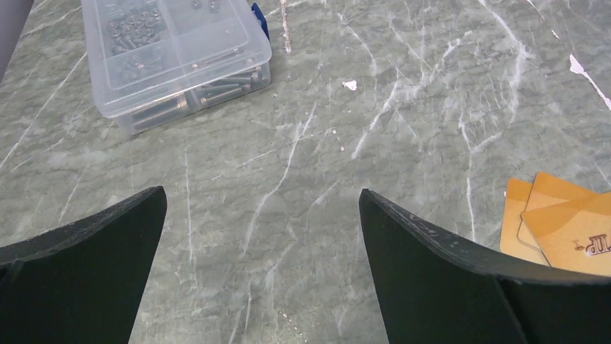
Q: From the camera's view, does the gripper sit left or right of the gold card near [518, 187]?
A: left
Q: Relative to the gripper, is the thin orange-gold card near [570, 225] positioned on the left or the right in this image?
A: right
